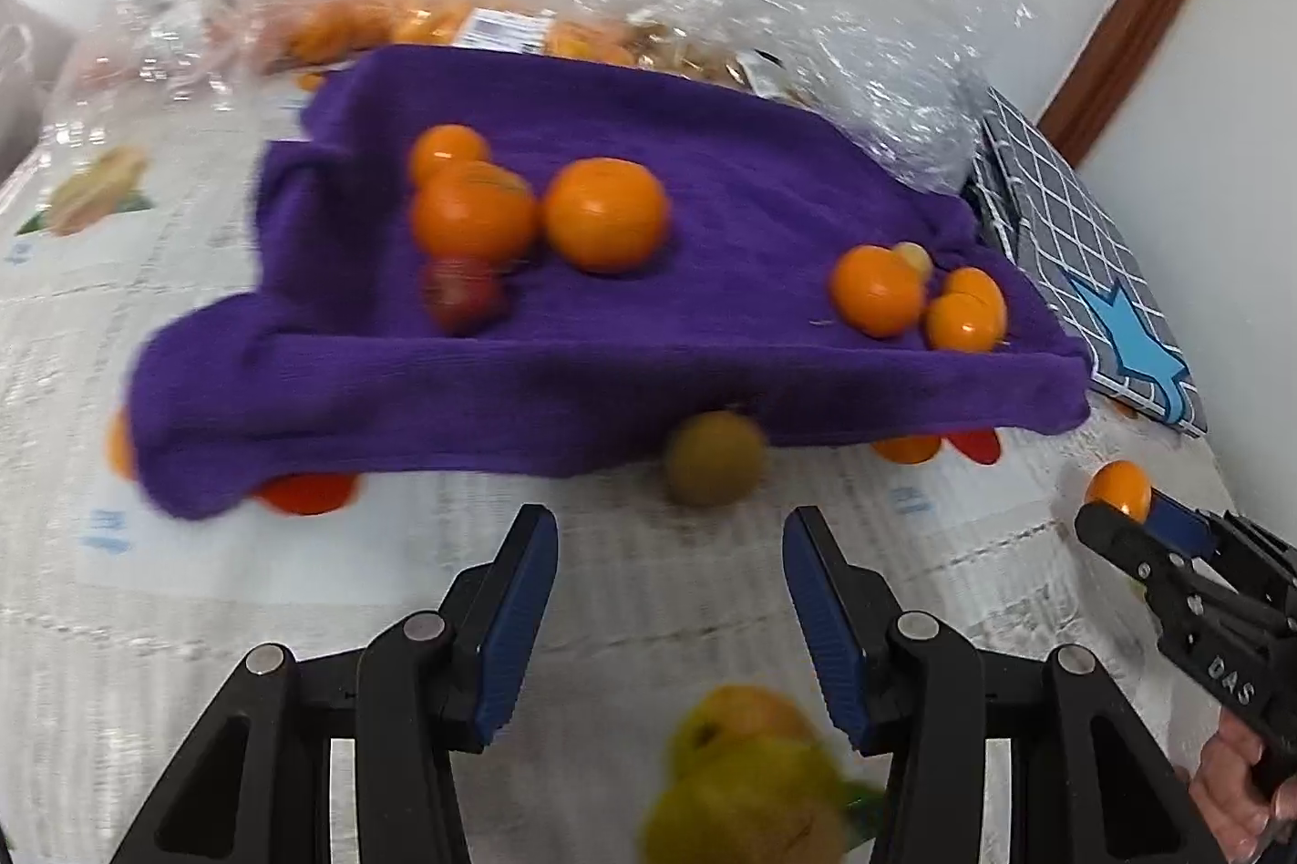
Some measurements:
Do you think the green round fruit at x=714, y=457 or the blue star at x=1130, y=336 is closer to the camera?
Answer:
Going with the green round fruit.
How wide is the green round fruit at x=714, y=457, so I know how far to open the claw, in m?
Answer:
My estimate is 0.028 m.
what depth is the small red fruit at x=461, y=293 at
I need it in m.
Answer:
About 0.150 m from the camera.
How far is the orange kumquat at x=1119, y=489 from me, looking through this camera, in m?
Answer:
Its depth is about 0.163 m.
